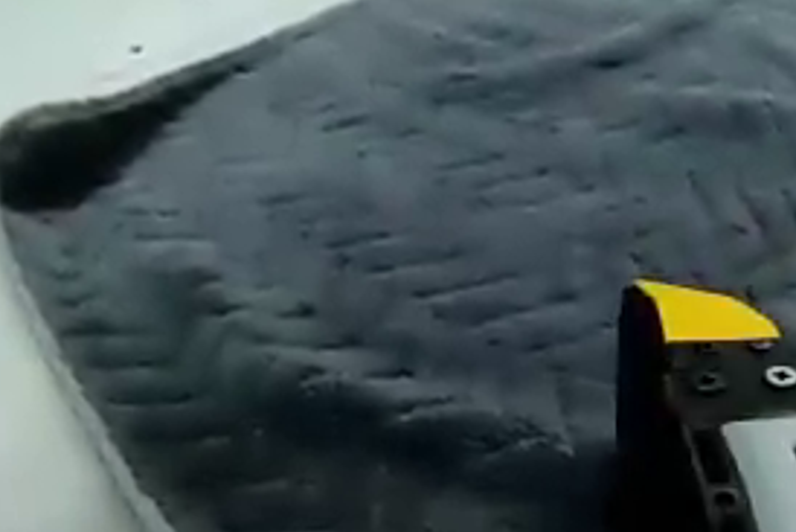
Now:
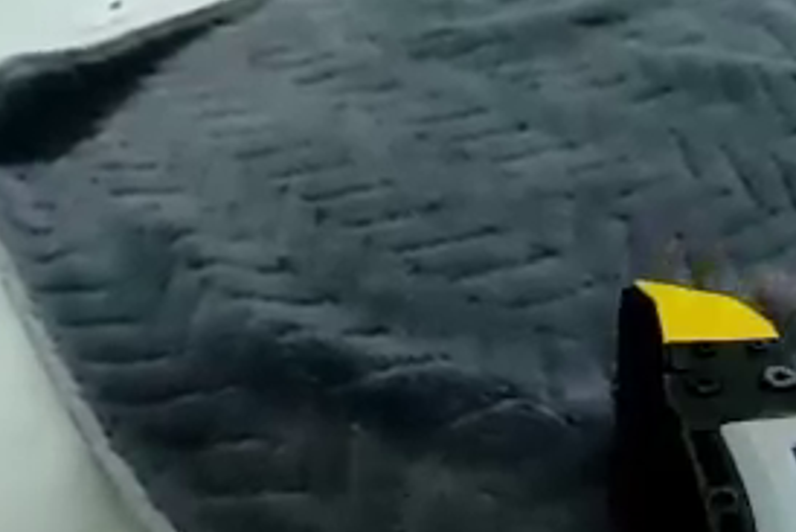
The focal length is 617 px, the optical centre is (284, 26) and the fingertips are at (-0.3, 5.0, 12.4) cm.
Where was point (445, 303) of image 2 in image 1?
[465, 346]
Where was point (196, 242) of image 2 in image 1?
[220, 289]
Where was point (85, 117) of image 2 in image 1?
[108, 164]
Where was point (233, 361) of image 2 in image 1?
[257, 404]
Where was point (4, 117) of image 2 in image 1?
[27, 164]
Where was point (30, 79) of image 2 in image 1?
[52, 128]
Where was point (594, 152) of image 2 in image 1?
[610, 195]
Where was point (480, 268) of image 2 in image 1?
[500, 312]
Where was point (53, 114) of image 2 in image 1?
[76, 161]
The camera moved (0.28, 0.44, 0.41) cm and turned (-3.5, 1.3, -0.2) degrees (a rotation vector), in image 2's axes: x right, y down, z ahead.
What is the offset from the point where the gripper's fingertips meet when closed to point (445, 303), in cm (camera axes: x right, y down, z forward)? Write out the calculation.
Match in image 1: (465, 346)
Lens distortion: too large to triangulate
Depth ≈ 14.8 cm
Right of the camera ≈ 4.3 cm
Down from the camera ≈ 7.4 cm
From the fingertips = (right, down, depth) - fingertips = (4.3, 7.4, 14.8) - (-0.3, 5.0, 12.4) = (4.6, 2.4, 2.4) cm
Between the fingers? no
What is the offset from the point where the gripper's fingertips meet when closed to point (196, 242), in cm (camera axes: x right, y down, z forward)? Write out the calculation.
Match in image 1: (220, 289)
Lens distortion: significant, but it mostly cancels in the depth
Corrected for the turn = (220, 289) rotated by (3.5, -1.3, 0.2) degrees = (207, 246)
Parallax in x = 207 - 196 = 11 px
Pixels from centre = 207 - 284 = -77 px
Depth = (focal length * move right - pixels from centre * move ahead) / parallax = (617 * 0.28 - (-77) * 0.41) / 11 = (172.76 - (-31.57)) / 11 = 204.33 / 11 = 18.6 cm
Right of the camera ≈ -2.8 cm
Down from the camera ≈ 6.9 cm
From the fingertips = (right, down, depth) - fingertips = (-2.8, 6.9, 18.6) - (-0.3, 5.0, 12.4) = (-2.5, 1.9, 6.2) cm
Between the fingers? no
